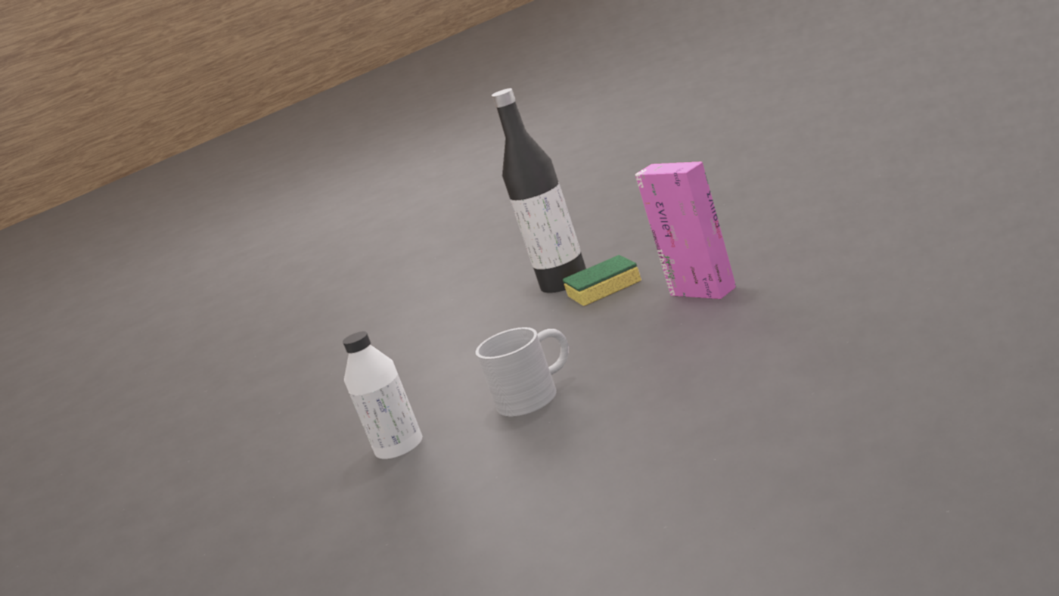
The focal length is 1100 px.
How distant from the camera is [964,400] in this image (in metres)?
1.03

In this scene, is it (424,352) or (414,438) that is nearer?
(414,438)

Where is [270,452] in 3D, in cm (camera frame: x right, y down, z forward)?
(-33.5, 20.0, 142.6)

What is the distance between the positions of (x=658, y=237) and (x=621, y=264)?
0.13m

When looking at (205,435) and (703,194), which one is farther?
(205,435)

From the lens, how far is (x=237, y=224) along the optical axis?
2840 millimetres

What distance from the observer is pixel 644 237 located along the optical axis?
1.74 m

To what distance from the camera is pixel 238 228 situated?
2.79 metres

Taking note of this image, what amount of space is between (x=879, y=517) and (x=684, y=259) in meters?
0.58

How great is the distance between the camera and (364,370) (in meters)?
1.27

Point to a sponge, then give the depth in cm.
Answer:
[602, 280], 154.9 cm

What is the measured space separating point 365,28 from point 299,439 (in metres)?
3.95

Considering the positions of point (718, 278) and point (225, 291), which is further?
point (225, 291)

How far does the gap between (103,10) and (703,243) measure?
11.914 ft

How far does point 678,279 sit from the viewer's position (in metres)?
1.46

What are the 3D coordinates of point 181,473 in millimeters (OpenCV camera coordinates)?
(-459, 232, 1454)

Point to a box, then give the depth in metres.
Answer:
(686, 230), 1.409 metres

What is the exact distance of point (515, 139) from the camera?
1.57 meters

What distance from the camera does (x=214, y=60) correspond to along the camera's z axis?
462.4 cm
